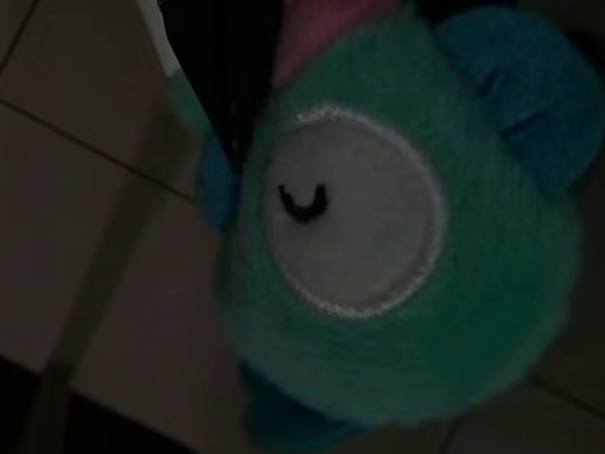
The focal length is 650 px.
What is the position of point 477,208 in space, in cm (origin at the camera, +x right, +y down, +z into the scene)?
(1.9, -0.2, 7.3)

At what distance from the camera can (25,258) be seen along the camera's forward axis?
2.237ft

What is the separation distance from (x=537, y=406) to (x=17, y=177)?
2.086ft

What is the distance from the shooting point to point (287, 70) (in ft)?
0.283

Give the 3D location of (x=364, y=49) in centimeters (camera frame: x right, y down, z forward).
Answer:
(0.7, -2.1, 7.6)

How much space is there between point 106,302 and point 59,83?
0.242 metres

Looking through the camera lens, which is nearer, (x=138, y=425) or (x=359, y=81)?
(x=359, y=81)

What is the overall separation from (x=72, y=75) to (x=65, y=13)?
0.066 m

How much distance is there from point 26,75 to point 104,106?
90 mm

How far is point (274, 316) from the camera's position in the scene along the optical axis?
0.087 m

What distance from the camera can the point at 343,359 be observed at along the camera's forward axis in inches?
3.00

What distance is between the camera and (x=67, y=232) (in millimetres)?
686

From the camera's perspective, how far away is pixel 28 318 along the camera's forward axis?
681mm

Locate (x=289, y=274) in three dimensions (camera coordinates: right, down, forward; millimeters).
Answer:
(-2, 6, 80)

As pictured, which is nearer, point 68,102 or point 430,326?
point 430,326

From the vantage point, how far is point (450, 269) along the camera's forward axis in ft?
0.225

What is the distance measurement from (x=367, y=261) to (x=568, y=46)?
3.3cm

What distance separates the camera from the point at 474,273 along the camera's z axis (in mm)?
71

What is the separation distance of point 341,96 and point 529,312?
36 mm

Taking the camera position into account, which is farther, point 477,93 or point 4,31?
point 4,31

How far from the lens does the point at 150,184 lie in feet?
2.281
